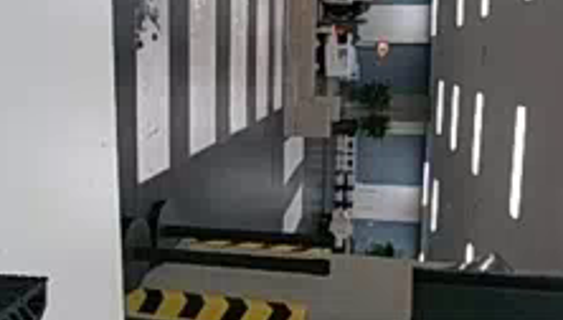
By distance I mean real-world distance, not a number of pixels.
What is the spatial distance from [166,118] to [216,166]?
3.491 ft

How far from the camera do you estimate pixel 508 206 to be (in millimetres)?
6583

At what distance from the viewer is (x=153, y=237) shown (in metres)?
2.708

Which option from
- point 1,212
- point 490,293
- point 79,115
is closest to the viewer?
point 1,212

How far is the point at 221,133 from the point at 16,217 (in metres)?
3.426

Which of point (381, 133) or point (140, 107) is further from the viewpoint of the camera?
point (381, 133)

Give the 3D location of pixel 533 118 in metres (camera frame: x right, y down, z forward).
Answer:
(2.559, -0.435, 5.728)

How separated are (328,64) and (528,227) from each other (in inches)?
172.66

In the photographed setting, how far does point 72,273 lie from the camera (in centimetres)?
53.9

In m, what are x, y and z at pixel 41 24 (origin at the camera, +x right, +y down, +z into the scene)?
(-0.207, -0.117, 0.457)

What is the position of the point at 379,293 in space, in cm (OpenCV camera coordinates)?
(44.2, 60.5, 259.1)

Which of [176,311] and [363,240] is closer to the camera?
[176,311]

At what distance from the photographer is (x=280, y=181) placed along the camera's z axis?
6593 millimetres

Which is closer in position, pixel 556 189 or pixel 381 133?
pixel 556 189

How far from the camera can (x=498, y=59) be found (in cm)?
729.0

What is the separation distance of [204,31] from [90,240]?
9.502ft

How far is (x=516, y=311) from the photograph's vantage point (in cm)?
152.5

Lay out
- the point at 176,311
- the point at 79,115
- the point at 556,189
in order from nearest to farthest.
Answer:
the point at 79,115
the point at 176,311
the point at 556,189

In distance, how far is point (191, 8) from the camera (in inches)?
121.20

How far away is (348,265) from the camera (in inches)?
116.33

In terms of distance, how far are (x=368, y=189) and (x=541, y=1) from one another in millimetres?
6771

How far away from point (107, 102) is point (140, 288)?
2059 millimetres

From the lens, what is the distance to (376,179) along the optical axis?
1185.9cm
